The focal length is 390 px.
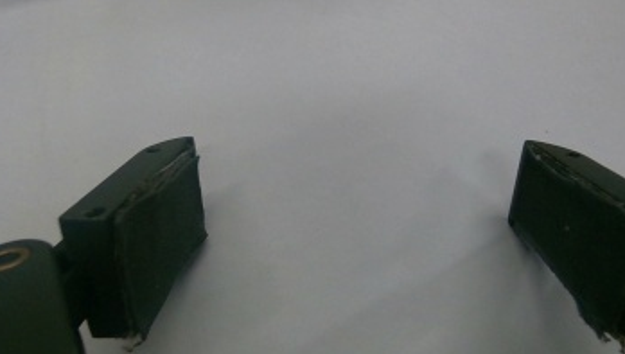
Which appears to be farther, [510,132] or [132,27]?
[132,27]

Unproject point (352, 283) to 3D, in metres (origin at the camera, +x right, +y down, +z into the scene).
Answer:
(0.010, 0.026, 0.097)

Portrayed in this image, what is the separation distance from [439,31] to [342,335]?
0.117 meters

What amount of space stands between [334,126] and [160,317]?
72mm

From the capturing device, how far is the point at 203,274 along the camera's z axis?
10.0 cm

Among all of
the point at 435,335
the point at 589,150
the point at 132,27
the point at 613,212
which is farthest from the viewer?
the point at 132,27

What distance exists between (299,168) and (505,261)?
0.203 ft

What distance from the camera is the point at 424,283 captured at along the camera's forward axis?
3.82 inches

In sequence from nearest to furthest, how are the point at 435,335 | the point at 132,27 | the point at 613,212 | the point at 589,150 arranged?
1. the point at 613,212
2. the point at 435,335
3. the point at 589,150
4. the point at 132,27

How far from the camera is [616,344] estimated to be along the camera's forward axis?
0.084 m

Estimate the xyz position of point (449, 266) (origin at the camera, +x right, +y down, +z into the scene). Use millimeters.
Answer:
(35, 23, 99)

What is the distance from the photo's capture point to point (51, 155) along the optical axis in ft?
0.394

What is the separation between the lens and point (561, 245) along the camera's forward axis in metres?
0.079

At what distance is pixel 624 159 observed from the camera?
115 millimetres

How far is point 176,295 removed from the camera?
0.097m

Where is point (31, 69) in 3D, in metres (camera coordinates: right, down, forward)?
(-0.098, -0.038, 0.140)

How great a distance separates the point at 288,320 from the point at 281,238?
2.1 centimetres

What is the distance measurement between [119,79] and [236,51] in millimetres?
41

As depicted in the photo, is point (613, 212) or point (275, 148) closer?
point (613, 212)

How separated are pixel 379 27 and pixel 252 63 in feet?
0.169

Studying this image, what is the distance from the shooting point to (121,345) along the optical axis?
0.301ft

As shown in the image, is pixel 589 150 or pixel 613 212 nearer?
pixel 613 212

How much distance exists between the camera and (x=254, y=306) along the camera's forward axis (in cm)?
9.5
